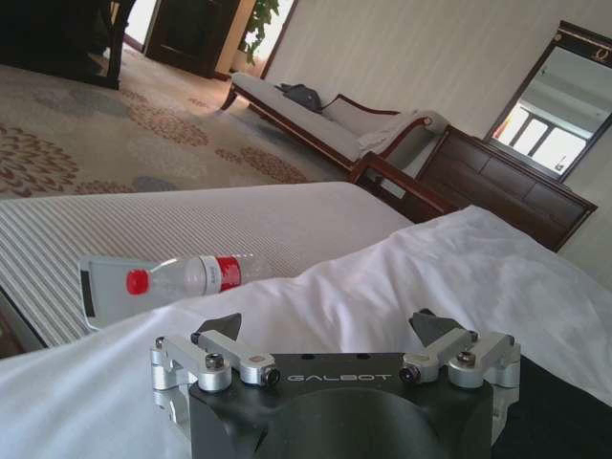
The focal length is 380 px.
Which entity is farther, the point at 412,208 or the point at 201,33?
the point at 201,33

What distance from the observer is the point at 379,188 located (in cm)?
352.6

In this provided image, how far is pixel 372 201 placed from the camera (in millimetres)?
1526

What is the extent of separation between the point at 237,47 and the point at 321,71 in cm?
147.3

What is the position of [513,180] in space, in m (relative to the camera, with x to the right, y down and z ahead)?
(1.463, -0.373, 2.663)

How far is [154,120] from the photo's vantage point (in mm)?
2422

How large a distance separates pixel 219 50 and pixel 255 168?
8.098ft

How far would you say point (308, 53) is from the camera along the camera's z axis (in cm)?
375.8

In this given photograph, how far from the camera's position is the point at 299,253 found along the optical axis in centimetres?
82.8

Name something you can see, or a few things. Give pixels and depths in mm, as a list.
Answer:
- bottle [191, 275]: 497 mm

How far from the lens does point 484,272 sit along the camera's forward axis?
73.5 centimetres

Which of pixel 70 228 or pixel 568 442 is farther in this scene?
pixel 70 228

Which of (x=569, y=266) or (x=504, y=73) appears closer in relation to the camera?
(x=569, y=266)

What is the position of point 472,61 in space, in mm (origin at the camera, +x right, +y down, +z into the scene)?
(1354, -1405, 3078)

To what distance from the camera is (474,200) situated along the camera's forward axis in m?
2.800

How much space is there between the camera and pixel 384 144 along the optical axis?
111.68 inches

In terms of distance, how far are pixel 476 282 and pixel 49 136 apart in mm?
1793

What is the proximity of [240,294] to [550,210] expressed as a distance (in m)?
2.847
